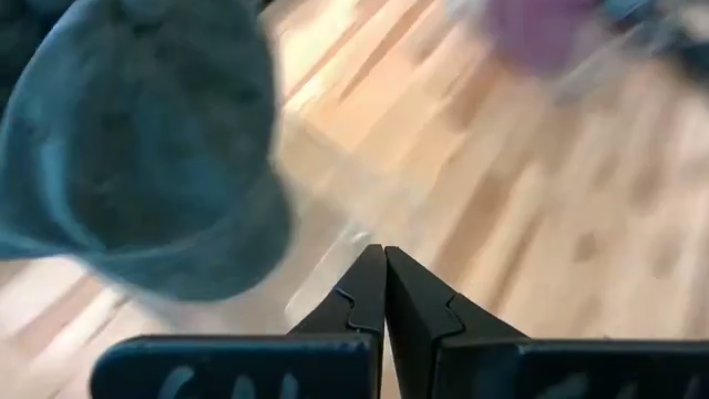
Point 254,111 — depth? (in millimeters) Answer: 222
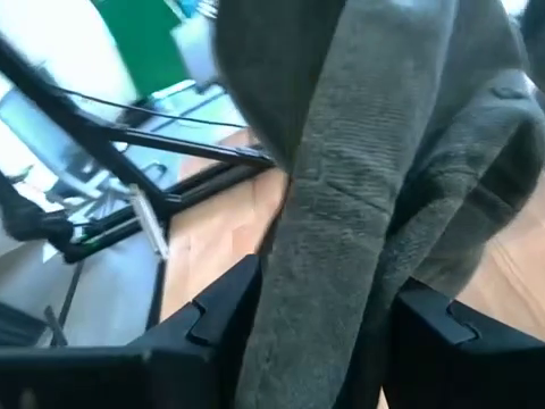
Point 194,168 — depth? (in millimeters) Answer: 795
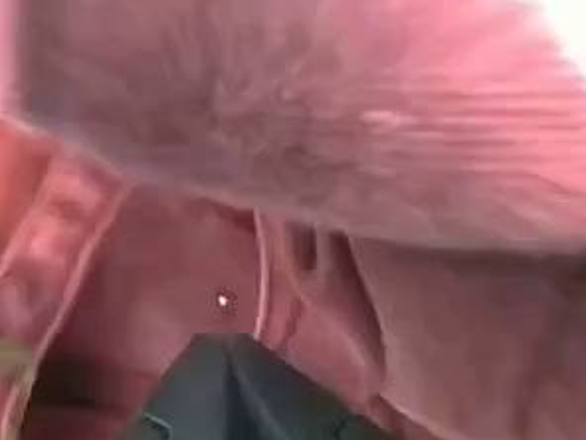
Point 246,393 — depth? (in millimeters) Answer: 83
